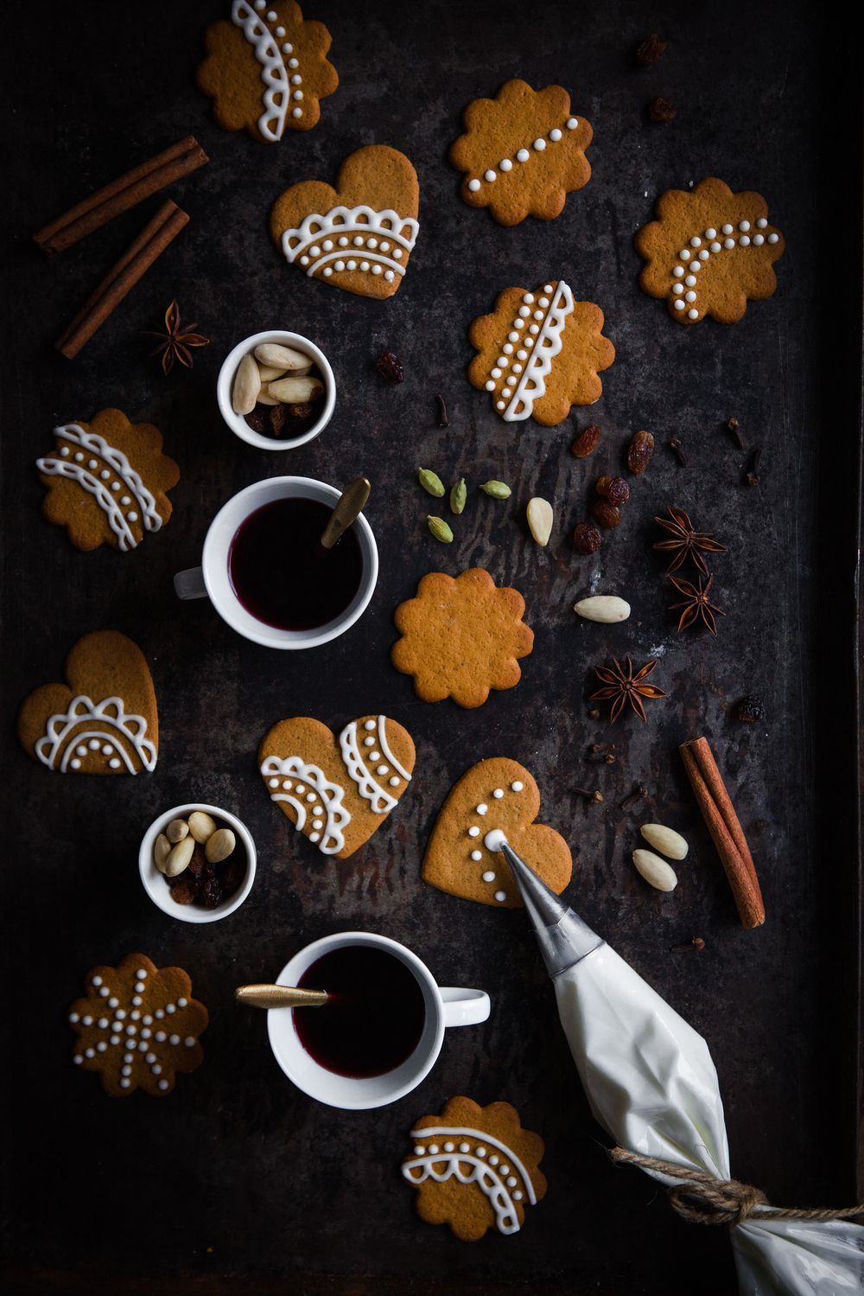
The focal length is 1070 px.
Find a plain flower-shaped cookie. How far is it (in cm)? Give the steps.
Pixel: (461, 638)
Edges: (397, 669), (524, 607)
Apparent size = sqrt((524 - 397)**2 + (669 - 607)**2) = 141 px
Actual size ~ 5.8 cm
Distance from the camera = focal length * actual size / apparent size = 1070 * 5.8 / 141 = 44.0 cm
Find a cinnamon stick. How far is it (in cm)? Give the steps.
Pixel: (724, 830)
Edges: (692, 740), (759, 926)
Apparent size = sqrt((759 - 692)**2 + (926 - 740)**2) = 198 px
Actual size ~ 8.2 cm
Distance from the camera = focal length * actual size / apparent size = 1070 * 8.2 / 198 = 44.3 cm
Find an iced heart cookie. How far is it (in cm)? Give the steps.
Pixel: (337, 776)
Edges: (263, 779), (409, 775)
Apparent size = sqrt((409 - 263)**2 + (779 - 775)**2) = 146 px
Actual size ~ 6.0 cm
Distance from the camera = focal length * actual size / apparent size = 1070 * 6.0 / 146 = 44.0 cm
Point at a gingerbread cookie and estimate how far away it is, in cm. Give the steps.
Pixel: (708, 252)
Edges: (645, 292), (767, 217)
Apparent size = sqrt((767 - 645)**2 + (292 - 217)**2) = 143 px
Actual size ~ 5.9 cm
Distance from the camera = focal length * actual size / apparent size = 1070 * 5.9 / 143 = 44.1 cm
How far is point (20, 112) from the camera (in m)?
0.431
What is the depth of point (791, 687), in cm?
45.1
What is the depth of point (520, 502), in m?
0.445
